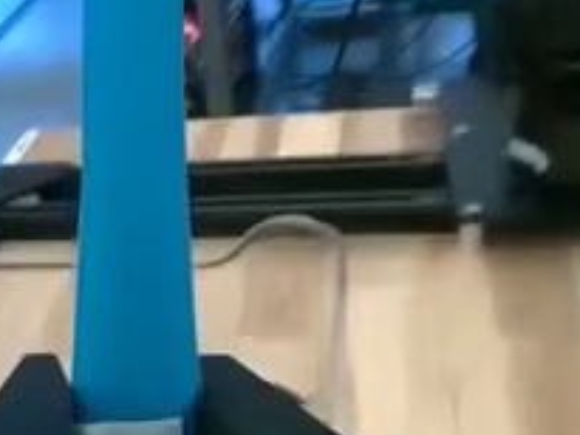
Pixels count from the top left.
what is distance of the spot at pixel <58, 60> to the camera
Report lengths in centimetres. About 348.7 centimetres from the camera.
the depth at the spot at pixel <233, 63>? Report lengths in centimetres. 194.9 centimetres from the camera.
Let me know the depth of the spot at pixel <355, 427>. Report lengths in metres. Depth: 0.436 metres.
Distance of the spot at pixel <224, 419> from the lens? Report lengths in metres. It's 0.087 metres away.
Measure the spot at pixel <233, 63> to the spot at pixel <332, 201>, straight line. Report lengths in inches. I get 54.8 inches.
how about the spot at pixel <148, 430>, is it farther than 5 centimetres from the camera yes
